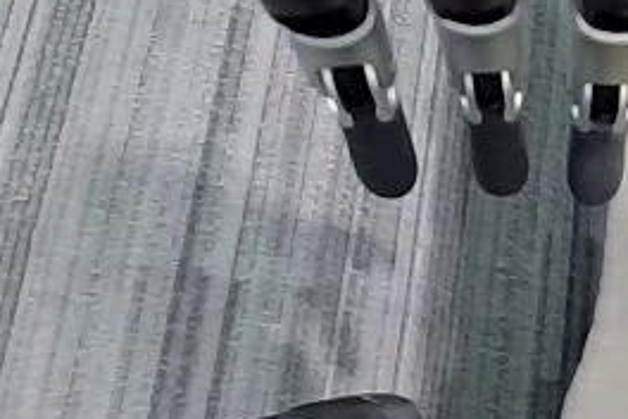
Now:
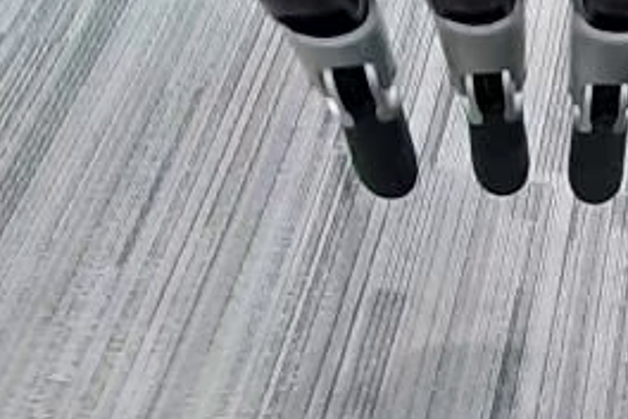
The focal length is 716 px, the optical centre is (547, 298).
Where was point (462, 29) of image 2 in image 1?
on the gripper
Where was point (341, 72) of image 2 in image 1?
on the gripper
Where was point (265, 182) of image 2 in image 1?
out of view
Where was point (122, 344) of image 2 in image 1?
out of view
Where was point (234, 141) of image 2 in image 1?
out of view
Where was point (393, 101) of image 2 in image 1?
on the gripper
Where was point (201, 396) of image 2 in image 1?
out of view
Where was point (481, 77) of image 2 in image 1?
on the gripper
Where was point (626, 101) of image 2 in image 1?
on the gripper
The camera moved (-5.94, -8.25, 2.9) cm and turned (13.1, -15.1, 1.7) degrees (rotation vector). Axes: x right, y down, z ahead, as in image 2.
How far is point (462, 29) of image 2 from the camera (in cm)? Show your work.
Match in image 1: it moves with the camera, so can't triangulate
Depth ≈ 15.1 cm
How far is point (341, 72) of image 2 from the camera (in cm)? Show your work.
Match in image 1: it moves with the camera, so can't triangulate
Depth ≈ 13.9 cm
